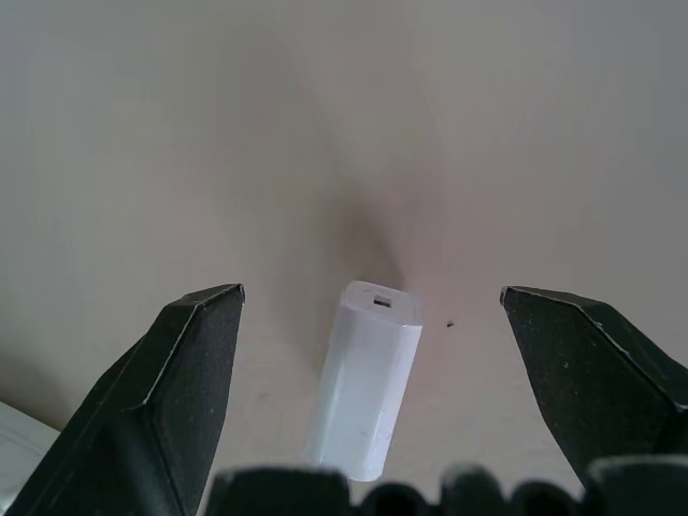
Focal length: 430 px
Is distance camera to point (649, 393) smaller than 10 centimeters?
yep
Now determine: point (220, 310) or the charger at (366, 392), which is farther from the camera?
the charger at (366, 392)
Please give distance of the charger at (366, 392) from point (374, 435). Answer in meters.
approximately 0.013 meters
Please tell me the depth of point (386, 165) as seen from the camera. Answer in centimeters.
approximately 15.0 centimeters
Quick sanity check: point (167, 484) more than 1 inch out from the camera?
yep
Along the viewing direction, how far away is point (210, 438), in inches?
approximately 3.1 inches
